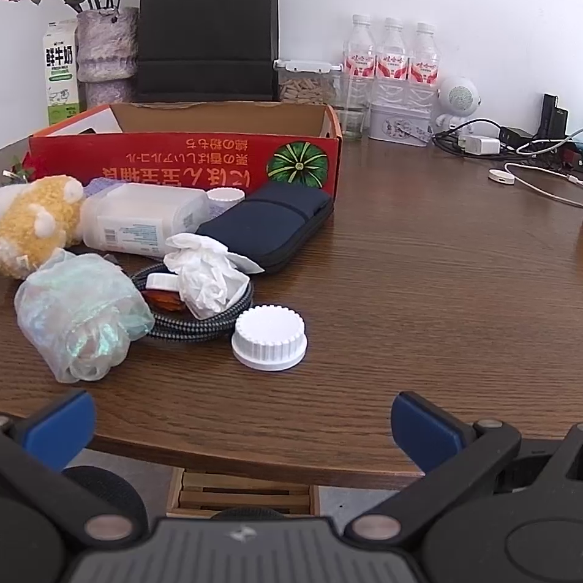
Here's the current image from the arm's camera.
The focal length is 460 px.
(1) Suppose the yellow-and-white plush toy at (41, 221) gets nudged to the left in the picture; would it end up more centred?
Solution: no
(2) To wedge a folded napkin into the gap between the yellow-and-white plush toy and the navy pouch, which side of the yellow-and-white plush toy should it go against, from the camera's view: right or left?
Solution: right
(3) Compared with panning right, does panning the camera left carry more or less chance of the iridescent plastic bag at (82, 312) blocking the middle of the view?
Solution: more
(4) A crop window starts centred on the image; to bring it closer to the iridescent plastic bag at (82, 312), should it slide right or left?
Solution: left
